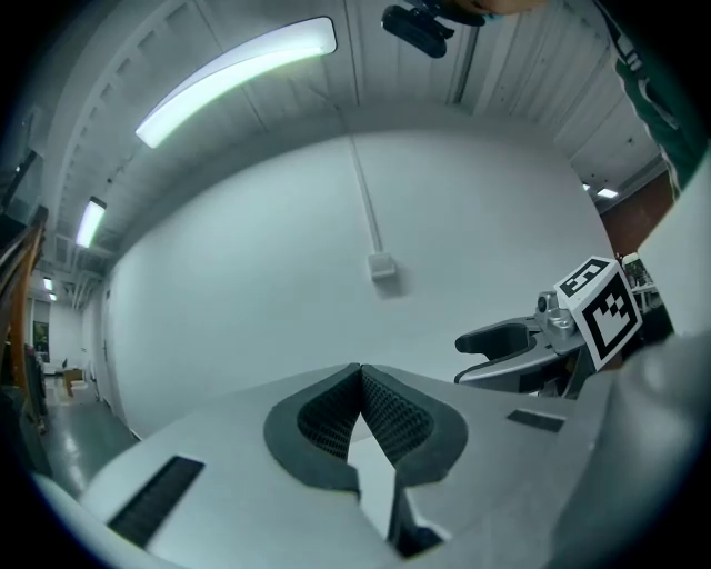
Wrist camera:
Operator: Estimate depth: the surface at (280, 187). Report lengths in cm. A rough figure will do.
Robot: 77
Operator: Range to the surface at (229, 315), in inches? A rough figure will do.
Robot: 26
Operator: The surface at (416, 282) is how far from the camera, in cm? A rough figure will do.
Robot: 60
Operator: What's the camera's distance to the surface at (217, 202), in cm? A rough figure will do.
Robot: 82
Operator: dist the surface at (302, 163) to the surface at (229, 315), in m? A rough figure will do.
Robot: 0.86
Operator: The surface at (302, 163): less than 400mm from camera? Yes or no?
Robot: No
